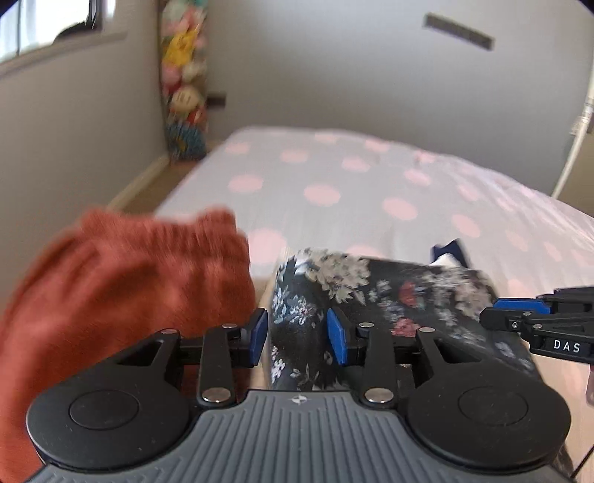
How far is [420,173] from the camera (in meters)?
0.62

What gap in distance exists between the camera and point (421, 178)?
599mm

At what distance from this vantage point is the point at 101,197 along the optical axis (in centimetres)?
95.6

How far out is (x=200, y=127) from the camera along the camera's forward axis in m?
1.25

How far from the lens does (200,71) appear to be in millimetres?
1082

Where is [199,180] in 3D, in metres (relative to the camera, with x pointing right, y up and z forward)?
(-0.194, 0.136, 0.506)

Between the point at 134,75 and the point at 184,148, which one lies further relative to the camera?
the point at 184,148

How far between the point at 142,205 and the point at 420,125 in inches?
55.32

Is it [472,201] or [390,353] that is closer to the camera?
[390,353]

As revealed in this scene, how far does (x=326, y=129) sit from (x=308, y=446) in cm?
142.6

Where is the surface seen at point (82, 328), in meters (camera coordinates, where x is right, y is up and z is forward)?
(-0.127, -0.046, 0.121)

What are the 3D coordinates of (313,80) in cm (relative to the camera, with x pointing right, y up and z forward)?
(6.2, 80.7, 115.3)

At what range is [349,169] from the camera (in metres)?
0.59

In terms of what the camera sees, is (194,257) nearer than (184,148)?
Yes

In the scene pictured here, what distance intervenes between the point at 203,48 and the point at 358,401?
4.781 feet

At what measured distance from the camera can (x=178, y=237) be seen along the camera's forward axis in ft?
0.61

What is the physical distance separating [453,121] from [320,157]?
104.3cm

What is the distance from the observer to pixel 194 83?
3.620 ft

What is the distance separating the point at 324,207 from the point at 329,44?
103.9 centimetres

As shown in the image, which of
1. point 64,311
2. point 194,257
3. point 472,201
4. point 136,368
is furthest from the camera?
point 472,201

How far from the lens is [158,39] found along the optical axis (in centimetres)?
91.6

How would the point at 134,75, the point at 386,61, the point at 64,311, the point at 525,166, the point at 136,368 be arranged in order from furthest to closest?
the point at 525,166 → the point at 386,61 → the point at 134,75 → the point at 64,311 → the point at 136,368

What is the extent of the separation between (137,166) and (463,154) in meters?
1.68
